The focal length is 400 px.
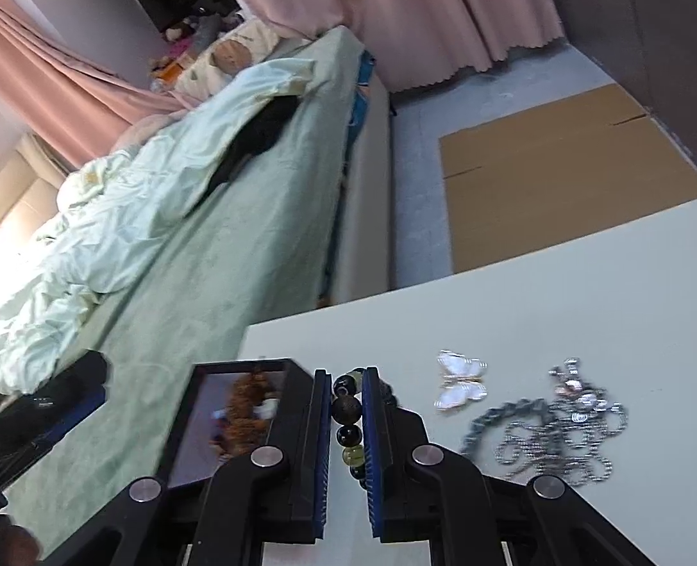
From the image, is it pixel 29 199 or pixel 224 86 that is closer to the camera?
pixel 224 86

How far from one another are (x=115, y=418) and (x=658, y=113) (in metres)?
1.375

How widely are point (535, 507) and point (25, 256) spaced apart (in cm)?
163.2

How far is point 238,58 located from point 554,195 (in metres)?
1.456

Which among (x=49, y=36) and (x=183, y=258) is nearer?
(x=183, y=258)

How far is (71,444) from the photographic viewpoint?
0.454 meters

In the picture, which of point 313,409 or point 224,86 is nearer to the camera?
point 313,409

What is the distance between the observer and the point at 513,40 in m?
1.259

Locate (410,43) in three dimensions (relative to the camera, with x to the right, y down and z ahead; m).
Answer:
(0.245, -0.941, 1.336)

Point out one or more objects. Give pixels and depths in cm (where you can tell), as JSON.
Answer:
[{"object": "butterfly clip", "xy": [462, 382], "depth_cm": 24.2}, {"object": "table", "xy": [663, 320], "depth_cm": 18.6}, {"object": "dark bead bracelet", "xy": [349, 416]}]

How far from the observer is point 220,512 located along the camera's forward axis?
61mm

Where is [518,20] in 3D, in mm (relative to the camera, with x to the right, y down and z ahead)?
(664, -1018, 1176)

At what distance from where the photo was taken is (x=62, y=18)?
4.508ft

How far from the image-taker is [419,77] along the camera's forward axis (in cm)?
147.0

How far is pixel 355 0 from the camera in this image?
1.254 meters

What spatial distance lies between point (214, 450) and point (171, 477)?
43 millimetres

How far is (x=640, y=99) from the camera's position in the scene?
838mm

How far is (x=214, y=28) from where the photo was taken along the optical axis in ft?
6.309
